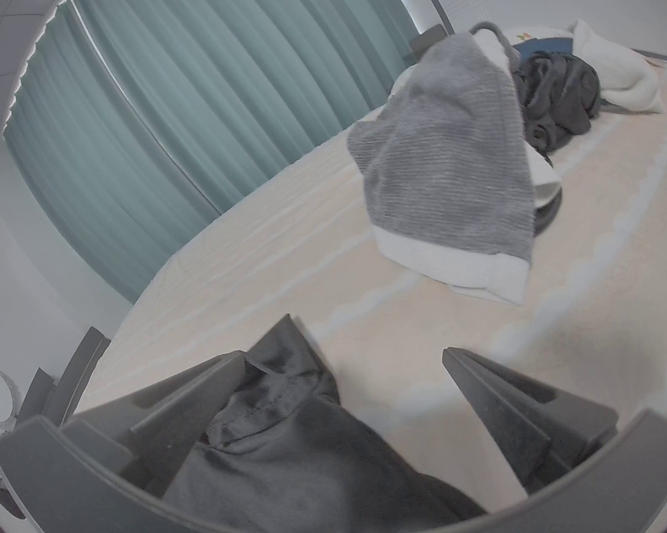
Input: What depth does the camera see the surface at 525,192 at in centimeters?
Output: 9.6 centimeters
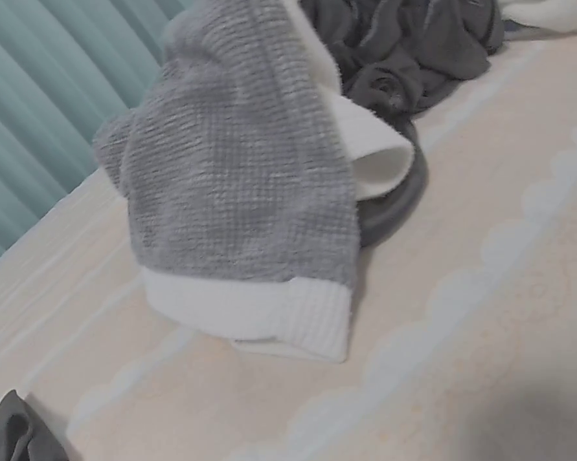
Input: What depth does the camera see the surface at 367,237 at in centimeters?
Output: 13.8 centimeters
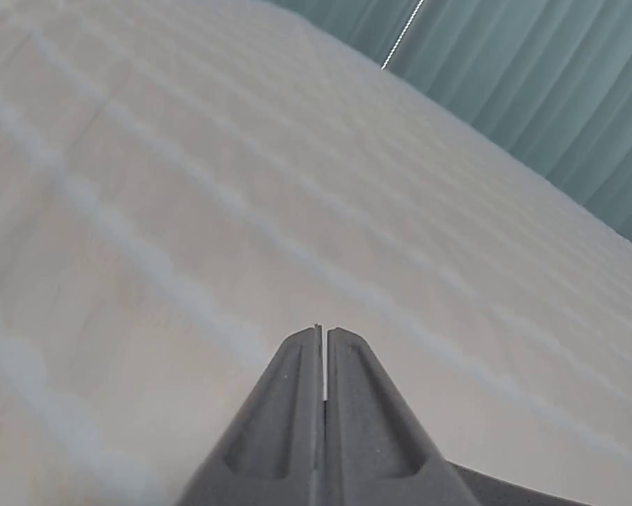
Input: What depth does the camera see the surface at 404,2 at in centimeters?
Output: 110.7 centimeters
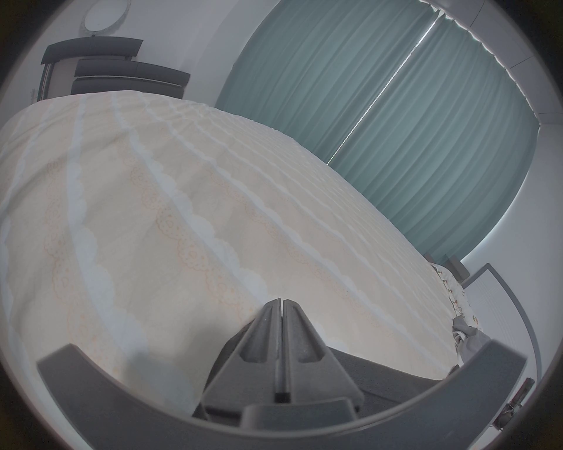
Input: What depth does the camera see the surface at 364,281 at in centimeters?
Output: 17.8 centimeters
